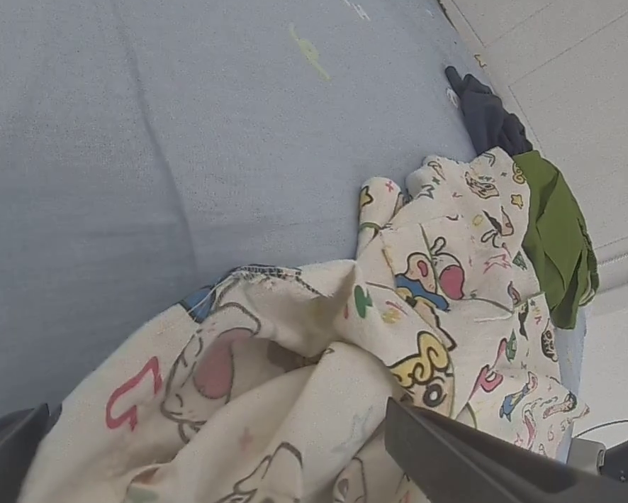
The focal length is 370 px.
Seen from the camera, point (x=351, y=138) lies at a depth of 26.0 cm.
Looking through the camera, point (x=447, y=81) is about 58.4 cm away.
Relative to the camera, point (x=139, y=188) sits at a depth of 12.8 cm.
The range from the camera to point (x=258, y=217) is 16.9 cm.
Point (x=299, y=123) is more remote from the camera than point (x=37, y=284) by 13.0 cm.
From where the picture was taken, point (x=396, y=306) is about 15.6 cm away.
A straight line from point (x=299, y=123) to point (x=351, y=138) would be 5.3 cm long.
